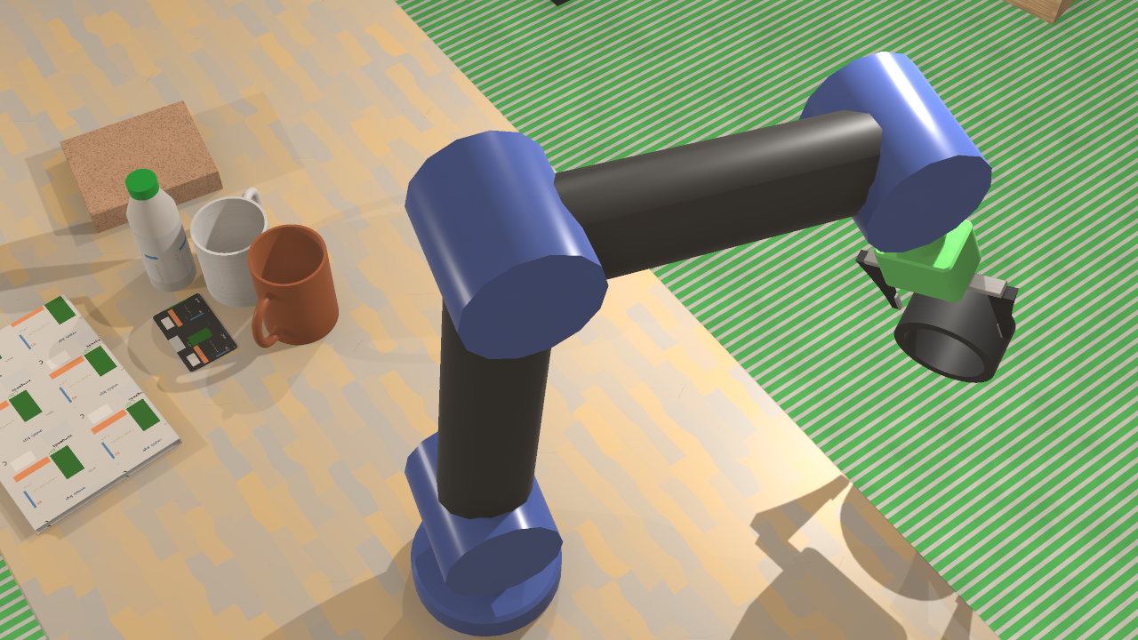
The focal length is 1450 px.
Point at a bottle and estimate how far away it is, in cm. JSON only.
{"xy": [158, 233], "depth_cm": 145.0}
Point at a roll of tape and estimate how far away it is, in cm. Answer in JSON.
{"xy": [957, 324], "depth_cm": 126.5}
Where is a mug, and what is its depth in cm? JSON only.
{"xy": [297, 301], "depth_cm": 143.0}
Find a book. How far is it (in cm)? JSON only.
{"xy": [69, 416], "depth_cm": 142.4}
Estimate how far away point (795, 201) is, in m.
1.029
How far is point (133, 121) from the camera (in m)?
1.627
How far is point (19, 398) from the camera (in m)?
1.436
